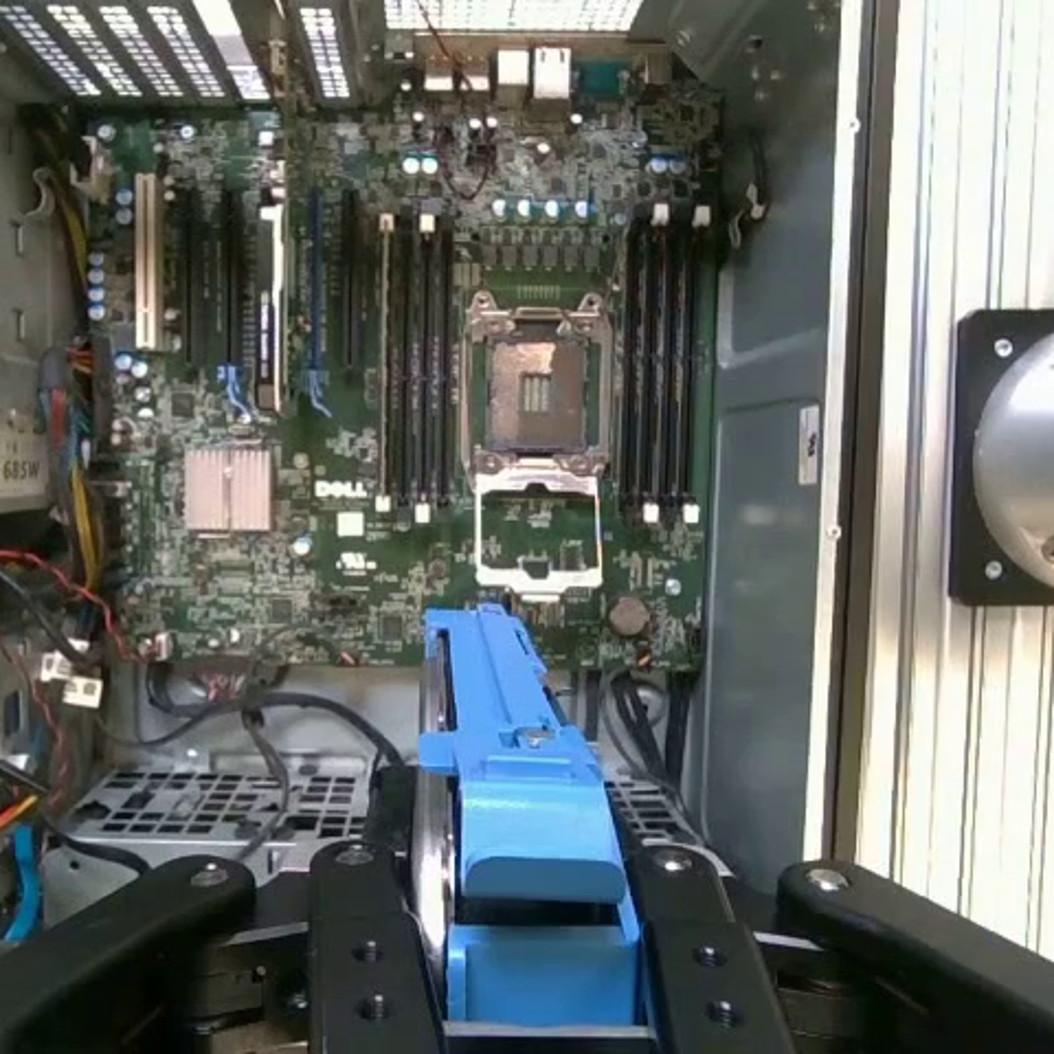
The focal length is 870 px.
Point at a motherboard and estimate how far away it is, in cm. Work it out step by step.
Pixel: (402, 334)
Opposite edges: (105, 360), (711, 369)
Size in pixels = √((711 − 105)² + (369 − 360)²) = 606 px
Real size ≈ 31.3 cm
Depth = focal length × real size / size in pixels = 870 × 31.3 / 606 = 44.9 cm
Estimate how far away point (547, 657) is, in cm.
46.6
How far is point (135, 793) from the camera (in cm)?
44.4
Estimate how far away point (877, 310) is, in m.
0.307
